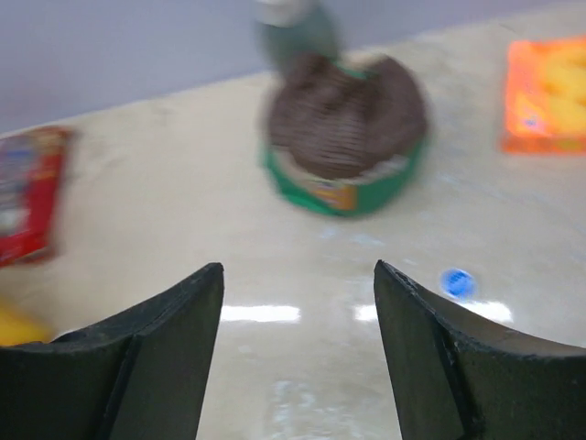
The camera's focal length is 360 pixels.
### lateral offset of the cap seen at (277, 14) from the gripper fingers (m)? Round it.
left: 0.02 m

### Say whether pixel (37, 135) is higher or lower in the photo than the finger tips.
higher

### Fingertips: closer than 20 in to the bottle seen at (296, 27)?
yes

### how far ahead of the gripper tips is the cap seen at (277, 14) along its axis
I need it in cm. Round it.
29 cm

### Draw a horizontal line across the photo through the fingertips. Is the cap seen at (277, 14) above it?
yes

